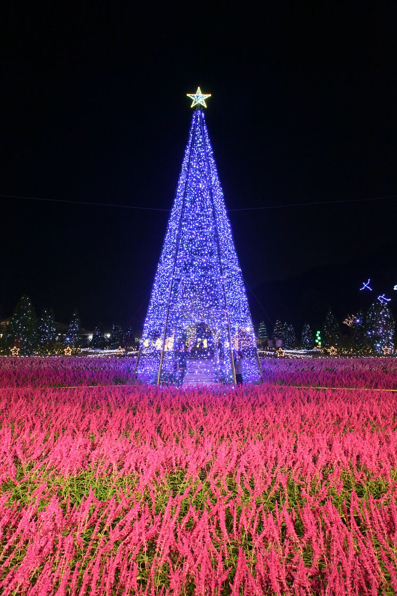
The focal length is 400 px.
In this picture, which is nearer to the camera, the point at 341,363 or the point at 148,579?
the point at 148,579

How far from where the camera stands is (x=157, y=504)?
3.64 meters

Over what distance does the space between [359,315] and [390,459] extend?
132 ft

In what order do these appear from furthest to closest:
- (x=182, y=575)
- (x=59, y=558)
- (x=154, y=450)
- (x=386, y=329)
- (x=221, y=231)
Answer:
(x=386, y=329), (x=221, y=231), (x=154, y=450), (x=59, y=558), (x=182, y=575)

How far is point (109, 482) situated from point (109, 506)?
949 millimetres

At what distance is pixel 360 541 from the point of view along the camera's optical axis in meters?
2.27

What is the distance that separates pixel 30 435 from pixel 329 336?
38.5m

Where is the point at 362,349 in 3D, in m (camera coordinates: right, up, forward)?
(12.90, -4.07, 31.53)

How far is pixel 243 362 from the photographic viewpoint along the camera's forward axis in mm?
12531

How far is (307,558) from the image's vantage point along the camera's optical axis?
2.84 metres

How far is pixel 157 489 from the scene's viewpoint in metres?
3.88

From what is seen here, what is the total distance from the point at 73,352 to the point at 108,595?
3327 centimetres

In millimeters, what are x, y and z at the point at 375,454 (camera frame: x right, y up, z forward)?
(1937, -1702, 4363)

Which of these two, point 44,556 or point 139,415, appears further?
point 139,415

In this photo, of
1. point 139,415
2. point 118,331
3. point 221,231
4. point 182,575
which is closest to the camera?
point 182,575

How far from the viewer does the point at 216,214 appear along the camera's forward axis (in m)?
11.1

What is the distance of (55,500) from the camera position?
9.65 ft

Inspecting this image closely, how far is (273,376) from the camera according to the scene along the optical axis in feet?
39.4

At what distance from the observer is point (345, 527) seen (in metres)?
2.66

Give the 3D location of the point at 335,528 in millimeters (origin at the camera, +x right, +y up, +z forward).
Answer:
(822, -1388, 2408)

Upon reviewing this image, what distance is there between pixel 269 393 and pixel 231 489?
14.3 feet

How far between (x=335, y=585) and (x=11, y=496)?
3114 millimetres
